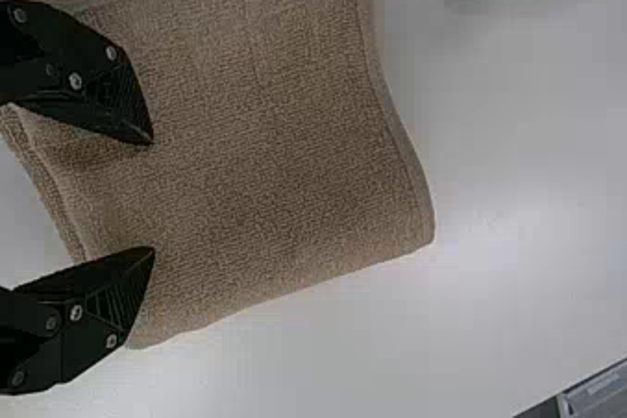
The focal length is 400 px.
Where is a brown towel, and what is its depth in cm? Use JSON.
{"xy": [272, 196], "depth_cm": 21.0}
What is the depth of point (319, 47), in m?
0.213
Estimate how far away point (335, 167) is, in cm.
21.4
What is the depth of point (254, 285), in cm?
20.8
